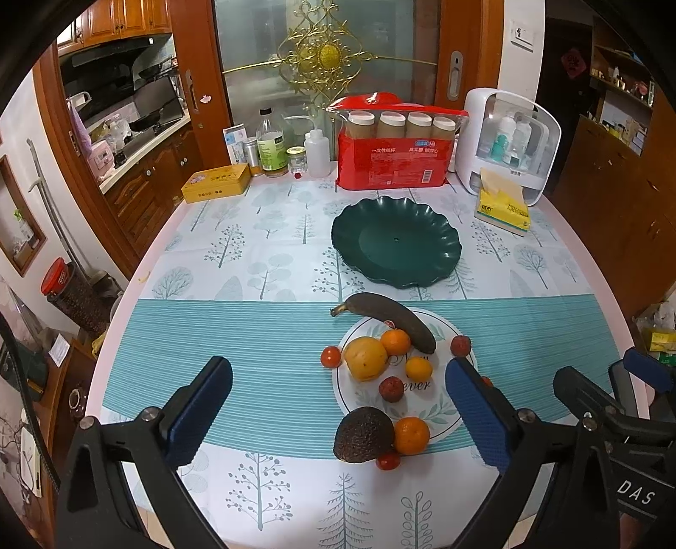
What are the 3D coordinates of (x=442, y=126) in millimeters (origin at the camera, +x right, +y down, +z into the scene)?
(238, -341, 495)

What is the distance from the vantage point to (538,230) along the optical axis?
1.714 feet

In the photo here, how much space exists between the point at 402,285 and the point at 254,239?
1.000 feet

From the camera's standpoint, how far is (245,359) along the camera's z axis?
339 mm

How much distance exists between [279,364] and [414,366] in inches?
7.04

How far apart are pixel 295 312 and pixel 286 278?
0.071 meters

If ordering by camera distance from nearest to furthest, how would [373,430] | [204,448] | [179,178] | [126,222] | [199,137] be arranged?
1. [373,430]
2. [204,448]
3. [199,137]
4. [126,222]
5. [179,178]

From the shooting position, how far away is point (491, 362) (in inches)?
12.64

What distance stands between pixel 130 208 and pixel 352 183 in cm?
131.2

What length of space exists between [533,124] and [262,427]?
34.97 inches

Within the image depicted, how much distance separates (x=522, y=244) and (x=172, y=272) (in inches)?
30.08

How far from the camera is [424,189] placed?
2.048ft

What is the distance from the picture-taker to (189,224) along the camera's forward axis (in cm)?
56.1

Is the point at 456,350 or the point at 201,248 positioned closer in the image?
the point at 456,350

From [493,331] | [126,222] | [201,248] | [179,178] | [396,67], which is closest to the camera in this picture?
[493,331]

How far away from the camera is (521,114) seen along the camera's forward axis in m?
0.474

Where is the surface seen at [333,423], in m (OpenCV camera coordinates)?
(-0.005, 0.181, 0.282)

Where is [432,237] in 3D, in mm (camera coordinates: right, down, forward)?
(185, -74, 487)

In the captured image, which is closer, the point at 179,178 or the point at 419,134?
the point at 419,134

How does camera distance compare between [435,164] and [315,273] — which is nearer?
[315,273]

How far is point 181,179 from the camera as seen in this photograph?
1600mm

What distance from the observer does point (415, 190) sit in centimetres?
62.0

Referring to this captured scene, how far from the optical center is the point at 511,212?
0.483 metres
